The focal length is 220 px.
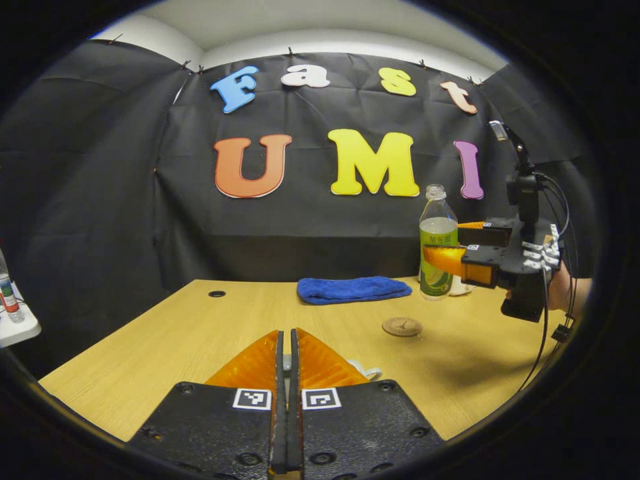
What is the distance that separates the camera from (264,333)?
15.06 inches

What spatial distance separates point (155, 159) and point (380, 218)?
38.65 inches

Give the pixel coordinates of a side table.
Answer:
(9, 330)

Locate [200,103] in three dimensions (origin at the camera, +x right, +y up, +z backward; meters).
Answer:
(-0.534, 0.762, -0.703)

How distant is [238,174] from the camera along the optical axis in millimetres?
740

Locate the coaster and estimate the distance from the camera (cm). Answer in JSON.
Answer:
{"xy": [401, 327], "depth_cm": 40.2}

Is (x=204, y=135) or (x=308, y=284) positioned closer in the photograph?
(x=308, y=284)

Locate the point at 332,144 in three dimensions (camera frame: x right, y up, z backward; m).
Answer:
(0.060, 0.417, -0.748)

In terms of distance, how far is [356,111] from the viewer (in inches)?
29.37

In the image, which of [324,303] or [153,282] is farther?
[153,282]

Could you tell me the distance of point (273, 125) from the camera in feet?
2.462

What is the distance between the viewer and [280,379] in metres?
0.081

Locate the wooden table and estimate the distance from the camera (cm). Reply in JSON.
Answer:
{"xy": [179, 340], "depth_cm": 29.8}

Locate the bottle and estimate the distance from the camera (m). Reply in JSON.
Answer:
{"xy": [436, 229], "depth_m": 0.287}

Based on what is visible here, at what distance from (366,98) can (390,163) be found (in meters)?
0.391

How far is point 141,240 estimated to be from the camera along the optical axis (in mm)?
625

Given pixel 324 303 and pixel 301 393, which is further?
pixel 324 303

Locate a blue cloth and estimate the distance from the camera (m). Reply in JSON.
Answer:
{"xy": [354, 290], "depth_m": 0.606}

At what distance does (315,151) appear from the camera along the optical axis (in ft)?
2.457

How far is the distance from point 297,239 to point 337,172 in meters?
0.315

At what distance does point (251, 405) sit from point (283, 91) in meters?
1.093

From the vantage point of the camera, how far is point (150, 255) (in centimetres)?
66.7
